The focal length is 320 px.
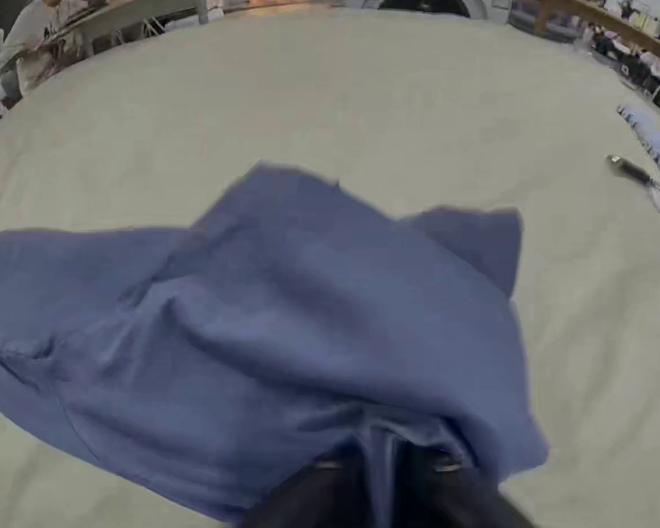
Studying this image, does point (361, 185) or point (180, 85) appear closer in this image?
point (361, 185)

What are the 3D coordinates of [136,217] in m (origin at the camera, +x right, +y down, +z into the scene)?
(-0.141, -0.037, 0.212)

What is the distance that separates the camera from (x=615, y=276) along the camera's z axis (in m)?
0.15

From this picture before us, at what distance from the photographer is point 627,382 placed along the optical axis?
11.3 centimetres

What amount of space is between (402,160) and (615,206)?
184mm

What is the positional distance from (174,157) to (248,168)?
0.08 m

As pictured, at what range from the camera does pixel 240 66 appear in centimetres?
38.5

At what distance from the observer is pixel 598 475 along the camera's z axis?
8.9cm

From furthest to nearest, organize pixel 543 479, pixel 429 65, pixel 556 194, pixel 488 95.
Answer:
1. pixel 429 65
2. pixel 488 95
3. pixel 556 194
4. pixel 543 479

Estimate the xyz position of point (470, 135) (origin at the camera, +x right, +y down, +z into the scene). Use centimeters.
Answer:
(11.4, -11.3, 24.5)

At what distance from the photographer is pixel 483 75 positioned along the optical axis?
13.51 inches

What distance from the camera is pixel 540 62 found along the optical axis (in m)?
0.43

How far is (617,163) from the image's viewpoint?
0.22 m

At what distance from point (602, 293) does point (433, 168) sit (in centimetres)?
14.3

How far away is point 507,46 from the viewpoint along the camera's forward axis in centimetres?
48.1

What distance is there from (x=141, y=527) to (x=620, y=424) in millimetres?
240

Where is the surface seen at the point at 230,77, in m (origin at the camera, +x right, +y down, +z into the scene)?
(-0.133, -0.235, 0.360)

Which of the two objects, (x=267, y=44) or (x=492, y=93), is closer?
(x=492, y=93)

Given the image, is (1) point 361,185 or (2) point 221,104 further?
(2) point 221,104

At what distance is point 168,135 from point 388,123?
205mm

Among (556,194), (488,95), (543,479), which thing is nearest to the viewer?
(543,479)

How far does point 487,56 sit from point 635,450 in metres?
0.54

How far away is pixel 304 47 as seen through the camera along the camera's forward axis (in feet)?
1.38
